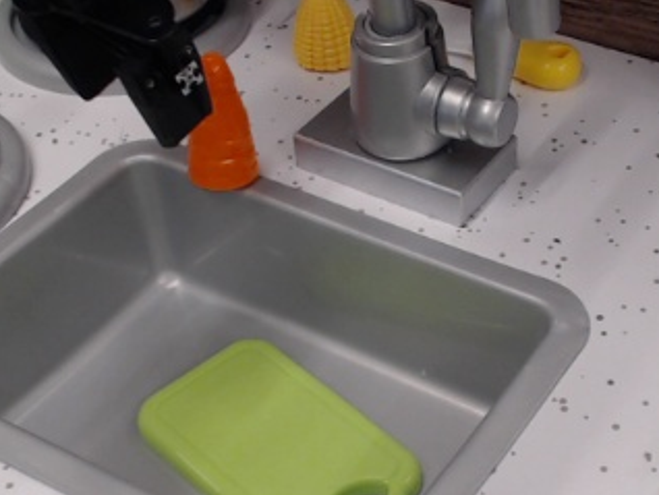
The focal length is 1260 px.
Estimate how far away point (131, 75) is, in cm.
47.0
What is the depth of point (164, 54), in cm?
47.1
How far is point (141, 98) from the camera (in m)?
0.48
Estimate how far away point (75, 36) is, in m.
0.52
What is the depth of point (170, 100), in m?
0.50
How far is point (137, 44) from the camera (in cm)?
46.8
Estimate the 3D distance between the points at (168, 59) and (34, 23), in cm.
7.4
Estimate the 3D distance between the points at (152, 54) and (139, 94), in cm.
1.9
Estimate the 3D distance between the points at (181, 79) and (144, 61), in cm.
1.5
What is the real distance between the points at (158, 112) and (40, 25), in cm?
6.6
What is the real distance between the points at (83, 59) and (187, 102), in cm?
5.8
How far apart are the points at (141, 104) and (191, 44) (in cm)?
3.1
